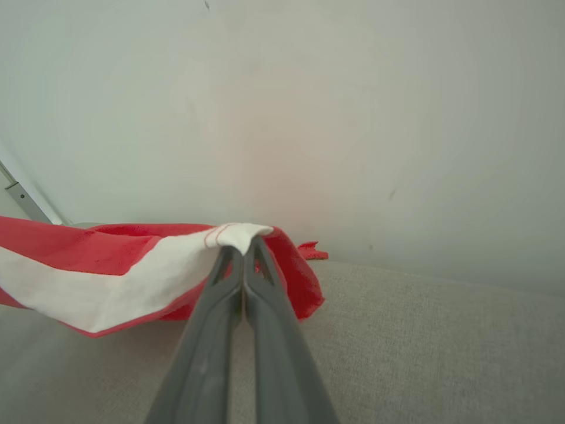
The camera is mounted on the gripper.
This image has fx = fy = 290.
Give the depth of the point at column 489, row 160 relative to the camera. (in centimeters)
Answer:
26.7 cm
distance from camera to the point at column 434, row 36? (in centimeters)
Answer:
24.3 cm
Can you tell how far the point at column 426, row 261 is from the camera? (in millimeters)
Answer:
352 mm
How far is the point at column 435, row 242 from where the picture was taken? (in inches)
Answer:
13.1 in
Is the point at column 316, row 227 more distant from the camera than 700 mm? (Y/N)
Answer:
N
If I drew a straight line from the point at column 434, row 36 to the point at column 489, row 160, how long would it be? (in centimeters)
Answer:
11.5 cm
